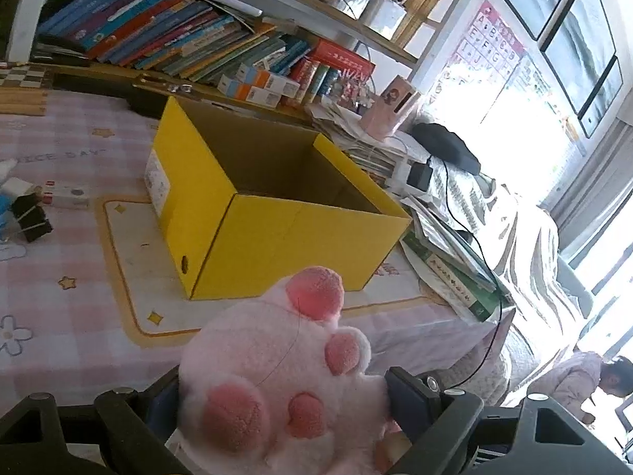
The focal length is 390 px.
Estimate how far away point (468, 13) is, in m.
1.130
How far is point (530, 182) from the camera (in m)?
2.380
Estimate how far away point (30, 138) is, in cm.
41.2
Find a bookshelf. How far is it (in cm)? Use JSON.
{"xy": [178, 36], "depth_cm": 67.5}
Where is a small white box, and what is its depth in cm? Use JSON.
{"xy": [65, 195], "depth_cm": 34.5}
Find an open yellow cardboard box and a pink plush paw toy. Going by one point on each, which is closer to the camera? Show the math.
Open yellow cardboard box: pixel (281, 217), depth ≈ 31.8 cm
Pink plush paw toy: pixel (281, 382), depth ≈ 12.1 cm
Compare the depths: 12.1 < 31.8
Answer: pink plush paw toy
